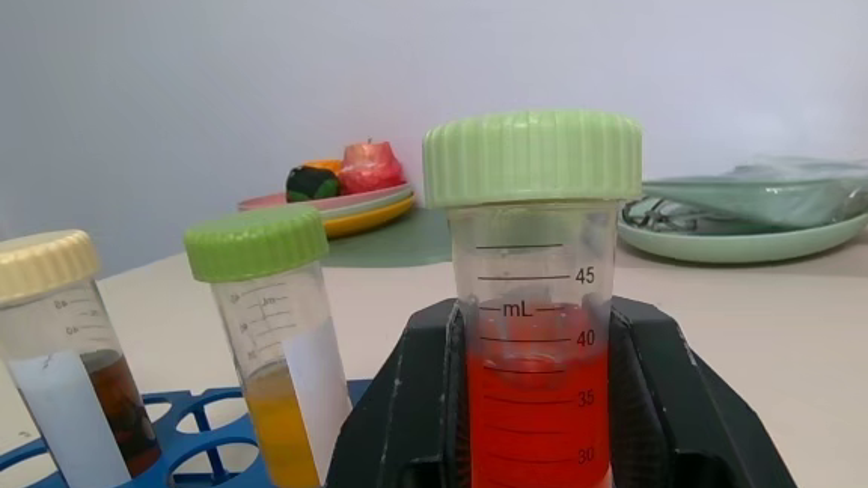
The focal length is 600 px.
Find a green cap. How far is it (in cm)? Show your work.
Pixel: (262, 241)
Edge pixels: (188, 257), (324, 230)
Apparent size = sqrt((324 - 188)^2 + (257 - 230)^2) = 139 px
True size: about 3.2 cm
Depth = focal length * true size / apparent size = 600 * 3.2 / 139 = 13.8 cm
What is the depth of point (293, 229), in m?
0.141
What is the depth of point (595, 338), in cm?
9.0
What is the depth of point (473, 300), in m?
0.091
